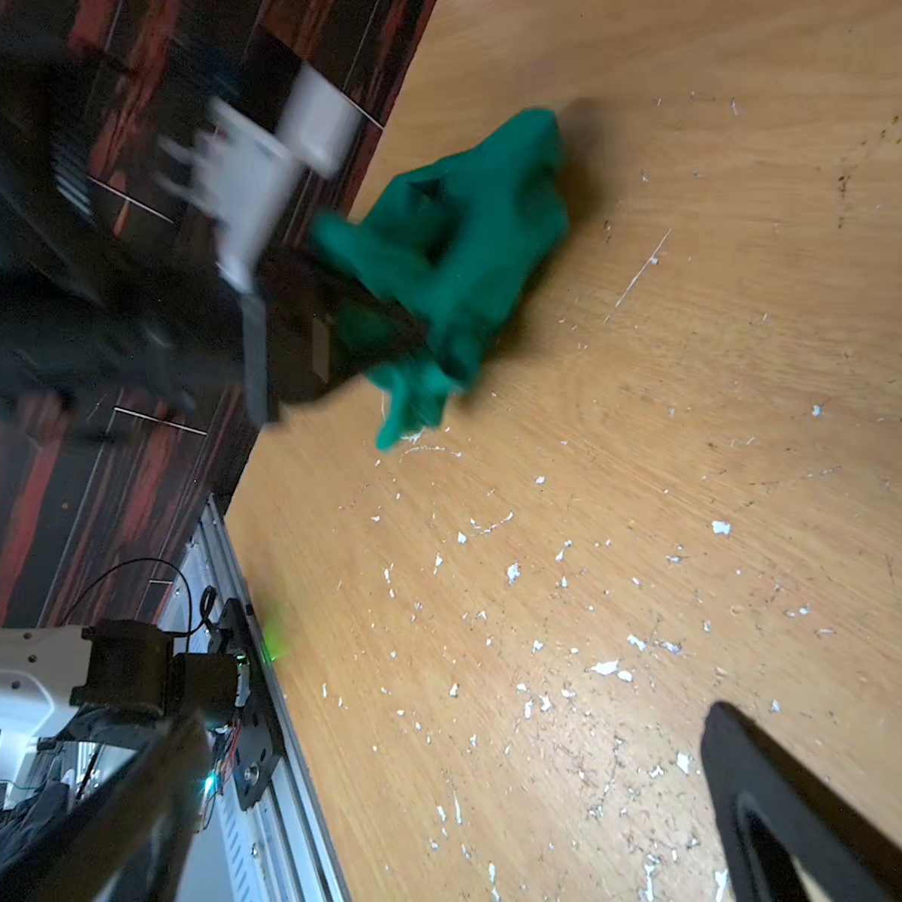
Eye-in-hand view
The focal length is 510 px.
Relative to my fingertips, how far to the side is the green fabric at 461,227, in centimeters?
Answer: 1.7 centimeters to the right
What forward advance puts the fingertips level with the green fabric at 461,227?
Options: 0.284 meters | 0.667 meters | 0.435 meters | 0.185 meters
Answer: 0.284 meters
